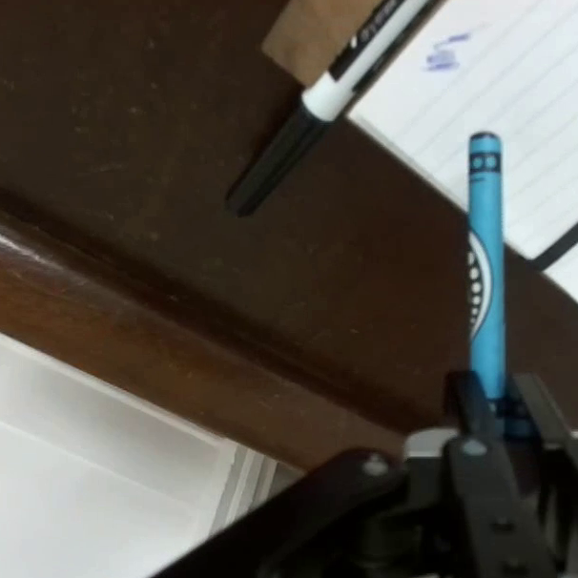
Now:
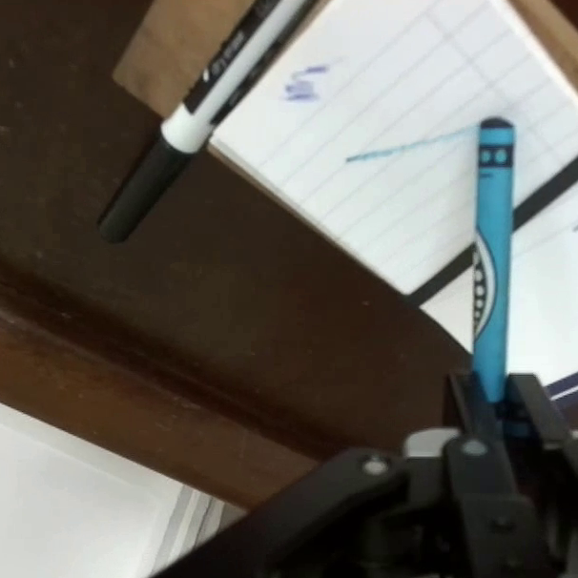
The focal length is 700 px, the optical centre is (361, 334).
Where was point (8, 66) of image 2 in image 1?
[147, 47]
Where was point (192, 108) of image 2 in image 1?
[336, 75]
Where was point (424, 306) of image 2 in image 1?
[548, 270]
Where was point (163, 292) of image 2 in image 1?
[272, 270]
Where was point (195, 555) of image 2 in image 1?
on the gripper
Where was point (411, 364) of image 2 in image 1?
[513, 336]
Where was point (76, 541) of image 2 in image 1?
[119, 555]
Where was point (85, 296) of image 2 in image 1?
[194, 277]
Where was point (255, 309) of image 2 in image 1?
[361, 284]
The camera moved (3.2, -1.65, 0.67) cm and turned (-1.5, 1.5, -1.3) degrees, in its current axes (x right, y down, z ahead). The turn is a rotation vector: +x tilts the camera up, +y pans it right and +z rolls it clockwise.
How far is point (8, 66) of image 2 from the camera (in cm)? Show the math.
Same point in image 1: (147, 47)
Lens distortion: small
Without the rotation = (147, 47) rotated by (1.5, -1.5, 1.3) degrees = (131, 18)
Parallax in x = 131 − 8 = 123 px
Pixels from centre = 131 − 361 = -230 px
Depth = (focal length × move right − pixels from centre × move ahead) ÷ parallax = (700 × 3.2 − (-230) × 0.67) ÷ 123 = (2240 − (-154.1)) ÷ 123 = 2394.1 ÷ 123 = 19.5 cm
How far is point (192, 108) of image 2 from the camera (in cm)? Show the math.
Same point in image 1: (336, 75)
Lens distortion: small
Without the rotation = (336, 75) rotated by (1.5, -1.5, 1.3) degrees = (323, 53)
Parallax in x = 323 − 192 = 131 px
Pixels from centre = 323 − 361 = -38 px
Depth = (focal length × move right − pixels from centre × move ahead) ÷ parallax = (700 × 3.2 − (-38) × 0.67) ÷ 131 = (2240 − (-25.46)) ÷ 131 = 2265.46 ÷ 131 = 17.3 cm
